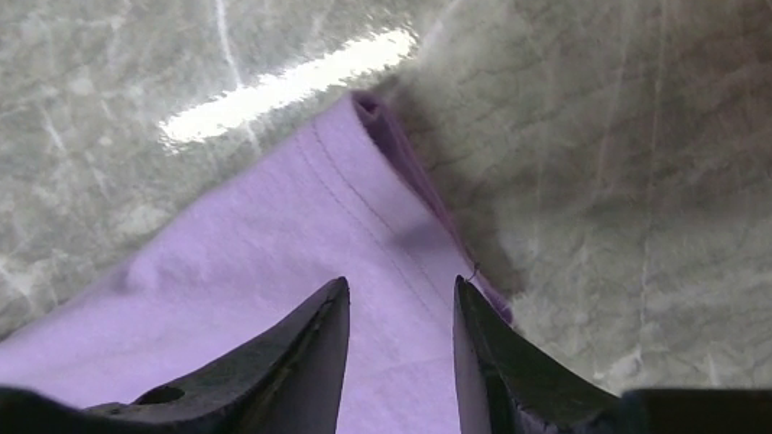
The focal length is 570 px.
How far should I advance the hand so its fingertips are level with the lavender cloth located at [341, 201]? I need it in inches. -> 1.1 inches
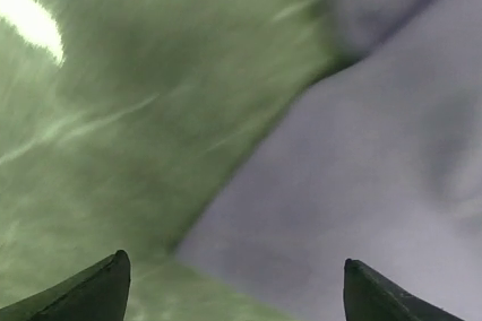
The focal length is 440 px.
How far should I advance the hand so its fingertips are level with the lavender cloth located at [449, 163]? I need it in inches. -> 2.2 inches
